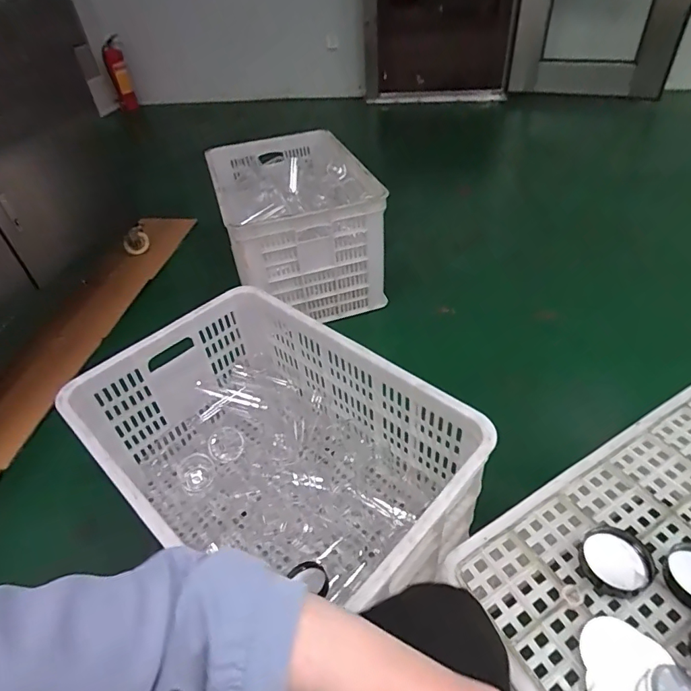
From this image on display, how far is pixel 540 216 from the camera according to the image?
1983mm

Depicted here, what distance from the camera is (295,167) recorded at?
1367 mm

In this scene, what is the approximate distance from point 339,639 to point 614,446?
442mm

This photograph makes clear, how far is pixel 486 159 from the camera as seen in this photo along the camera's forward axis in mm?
1984

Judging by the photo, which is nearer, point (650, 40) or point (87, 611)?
point (87, 611)

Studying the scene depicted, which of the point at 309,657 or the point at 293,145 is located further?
the point at 293,145

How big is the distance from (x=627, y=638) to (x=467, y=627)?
0.527ft

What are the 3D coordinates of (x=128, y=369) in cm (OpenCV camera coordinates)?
(-38.5, 4.2, 81.3)

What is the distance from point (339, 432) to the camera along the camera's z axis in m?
0.99

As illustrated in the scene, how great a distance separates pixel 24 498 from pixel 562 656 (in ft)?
3.47

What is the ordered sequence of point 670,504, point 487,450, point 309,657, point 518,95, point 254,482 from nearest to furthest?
1. point 309,657
2. point 670,504
3. point 487,450
4. point 254,482
5. point 518,95

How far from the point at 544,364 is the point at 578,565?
5.691ft

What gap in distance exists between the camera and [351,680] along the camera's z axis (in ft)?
0.93

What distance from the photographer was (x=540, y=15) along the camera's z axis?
2034mm

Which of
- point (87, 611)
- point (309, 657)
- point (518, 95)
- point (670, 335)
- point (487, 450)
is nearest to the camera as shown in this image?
point (87, 611)

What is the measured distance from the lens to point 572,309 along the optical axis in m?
1.99

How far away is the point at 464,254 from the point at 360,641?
178.3 cm

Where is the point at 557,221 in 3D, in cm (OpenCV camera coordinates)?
(92.2, -53.9, 199.4)

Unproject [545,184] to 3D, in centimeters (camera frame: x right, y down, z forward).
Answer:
(86.0, -69.2, 197.9)

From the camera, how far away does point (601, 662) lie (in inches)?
16.04

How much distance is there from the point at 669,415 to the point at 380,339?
0.89 meters

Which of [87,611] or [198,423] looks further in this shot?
[198,423]

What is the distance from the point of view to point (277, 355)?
1.00 meters
